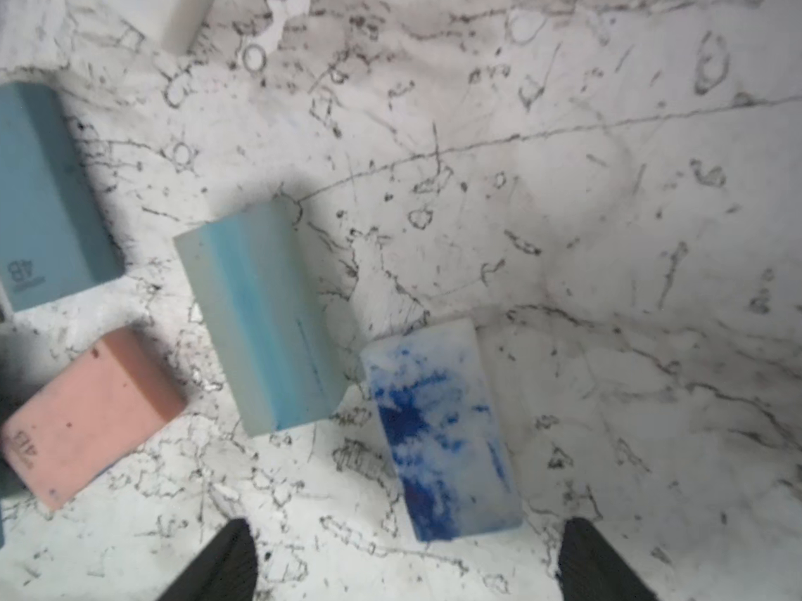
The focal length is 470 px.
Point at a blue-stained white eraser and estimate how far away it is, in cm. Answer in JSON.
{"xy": [441, 429], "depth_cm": 10.4}
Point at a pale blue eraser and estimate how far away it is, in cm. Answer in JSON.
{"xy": [262, 320], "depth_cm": 10.0}
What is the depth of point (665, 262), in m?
0.100
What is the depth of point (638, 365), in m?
0.105
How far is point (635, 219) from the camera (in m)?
0.099
